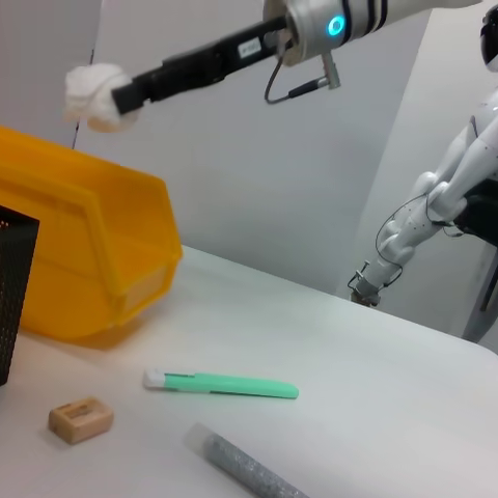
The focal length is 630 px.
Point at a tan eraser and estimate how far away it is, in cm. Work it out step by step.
Location: (78, 420)
Endpoints: (52, 430), (110, 408)
Size in the image = √((110 − 52)² + (430 − 408)²) = 62 px
Actual size ≈ 3.6 cm
Depth = focal length × actual size / size in the image = 630 × 3.6 / 62 = 36.6 cm
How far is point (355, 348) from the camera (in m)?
0.637
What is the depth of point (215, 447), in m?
0.378
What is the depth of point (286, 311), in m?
0.688
